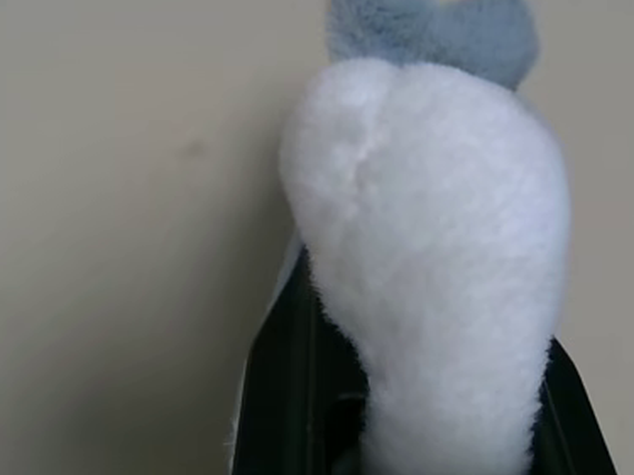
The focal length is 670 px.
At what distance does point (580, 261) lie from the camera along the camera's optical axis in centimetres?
19.4

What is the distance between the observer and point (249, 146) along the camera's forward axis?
0.205 meters

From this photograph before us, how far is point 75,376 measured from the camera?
0.565 feet

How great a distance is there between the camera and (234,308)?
0.182 meters

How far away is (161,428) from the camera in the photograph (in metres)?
0.169

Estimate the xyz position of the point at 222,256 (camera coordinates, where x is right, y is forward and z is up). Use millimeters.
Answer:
(-26, 188, -5)

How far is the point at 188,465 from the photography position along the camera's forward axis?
0.166 metres

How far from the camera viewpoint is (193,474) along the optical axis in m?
0.165

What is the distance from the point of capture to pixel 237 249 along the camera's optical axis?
19.0cm

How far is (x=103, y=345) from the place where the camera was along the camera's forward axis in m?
0.175

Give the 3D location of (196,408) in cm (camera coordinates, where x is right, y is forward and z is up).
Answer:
(-3.0, 17.1, -4.3)
